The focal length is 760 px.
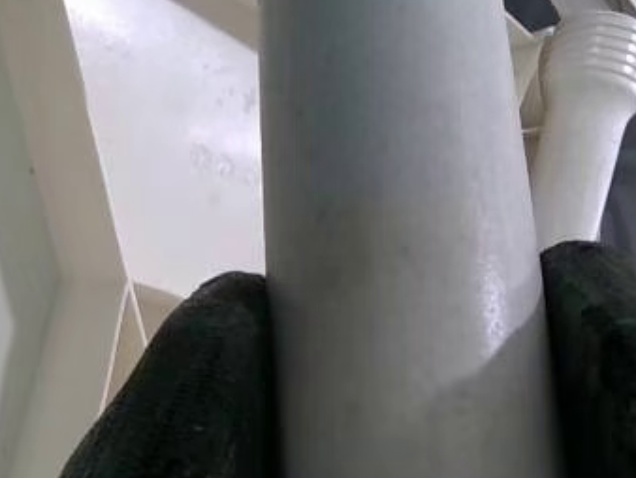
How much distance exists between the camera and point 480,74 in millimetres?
91

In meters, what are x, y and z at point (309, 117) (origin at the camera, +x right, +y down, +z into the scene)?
(-0.001, -0.014, 0.090)

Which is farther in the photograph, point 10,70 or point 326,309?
point 10,70

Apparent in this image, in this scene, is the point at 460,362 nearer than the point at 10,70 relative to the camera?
Yes

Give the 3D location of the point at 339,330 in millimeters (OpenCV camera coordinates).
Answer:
(2, 10, 81)

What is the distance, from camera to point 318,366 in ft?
0.268

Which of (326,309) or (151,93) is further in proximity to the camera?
(151,93)

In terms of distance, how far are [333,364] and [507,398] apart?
18 millimetres

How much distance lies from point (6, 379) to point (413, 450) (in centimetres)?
16.5

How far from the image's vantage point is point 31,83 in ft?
0.670

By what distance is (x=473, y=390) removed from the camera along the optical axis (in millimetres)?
77

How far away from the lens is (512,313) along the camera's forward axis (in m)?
0.082

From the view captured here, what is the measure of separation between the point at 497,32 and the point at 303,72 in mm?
26

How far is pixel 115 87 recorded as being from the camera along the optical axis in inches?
9.32

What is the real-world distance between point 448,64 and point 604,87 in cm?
29.6

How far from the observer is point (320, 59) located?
90 millimetres

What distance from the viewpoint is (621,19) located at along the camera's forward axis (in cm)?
35.8

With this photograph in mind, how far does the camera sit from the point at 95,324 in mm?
207

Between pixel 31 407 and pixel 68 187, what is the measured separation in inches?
2.38

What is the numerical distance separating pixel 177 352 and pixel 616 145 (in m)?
0.326

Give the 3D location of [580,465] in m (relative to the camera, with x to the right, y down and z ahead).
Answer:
(0.026, 0.022, 0.076)
